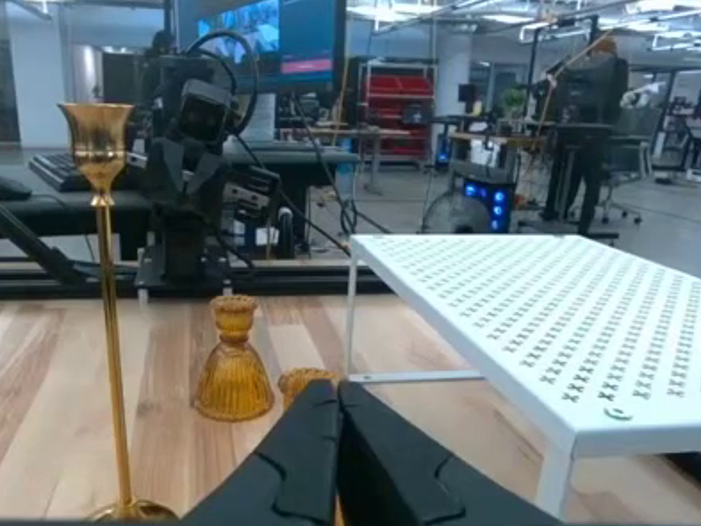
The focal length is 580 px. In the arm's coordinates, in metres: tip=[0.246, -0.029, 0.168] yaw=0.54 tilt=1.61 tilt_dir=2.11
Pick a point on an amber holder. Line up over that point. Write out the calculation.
Amber holder: pixel (234, 366)
Spot straight below the gripper: below the picture
Error right in the picture ≈ -0.045 m
Error up in the picture ≈ 0.338 m
Picture right, in the arm's axes = (cos(yaw), sin(yaw)) = (cos(0.54), sin(0.54)) = (0.858, 0.514)
Picture up, in the arm's axes = (-sin(yaw), cos(yaw)) = (-0.514, 0.858)
Move = error right × picture right + error up × picture up = -0.045 × (0.858, 0.514) + 0.338 × (-0.514, 0.858) = (-0.212, 0.267) m
New position = tip + move = (0.246, -0.029) + (-0.212, 0.267) = (0.034, 0.238) m
Length of the move = √((-0.212)² + 0.267²) = 0.341 m
Lined up before the move (within 0.02 m)? 0.341 ≥ 0.02, so no
